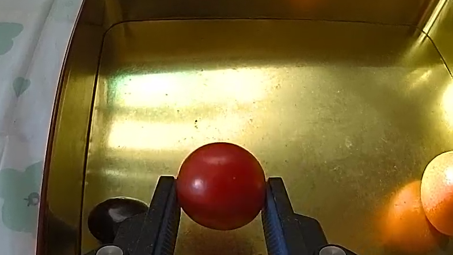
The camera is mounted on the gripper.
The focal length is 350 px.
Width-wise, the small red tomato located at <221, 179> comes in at 2.8 centimetres.
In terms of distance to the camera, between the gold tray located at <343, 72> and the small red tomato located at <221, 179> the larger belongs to the gold tray.
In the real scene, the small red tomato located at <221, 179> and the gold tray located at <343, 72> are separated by 13.4 centimetres, point to point.
